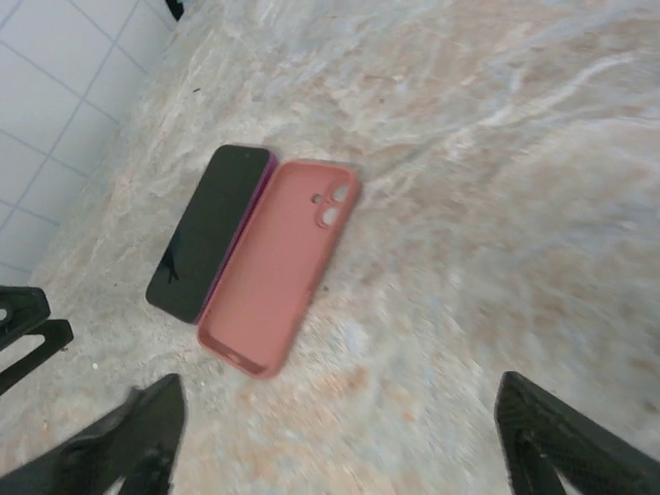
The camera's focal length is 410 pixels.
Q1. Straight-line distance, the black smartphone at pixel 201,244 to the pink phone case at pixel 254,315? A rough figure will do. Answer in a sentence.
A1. The estimated distance from the pink phone case at pixel 254,315 to the black smartphone at pixel 201,244 is 3 in.

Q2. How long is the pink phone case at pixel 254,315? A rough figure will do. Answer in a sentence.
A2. At full length, the pink phone case at pixel 254,315 measures close to 6 in.

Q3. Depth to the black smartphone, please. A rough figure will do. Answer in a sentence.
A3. From the viewpoint of this photo, the black smartphone is 12 in away.

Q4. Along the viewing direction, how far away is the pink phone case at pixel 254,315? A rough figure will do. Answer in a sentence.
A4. In this image, the depth of the pink phone case at pixel 254,315 is roughly 11 in.

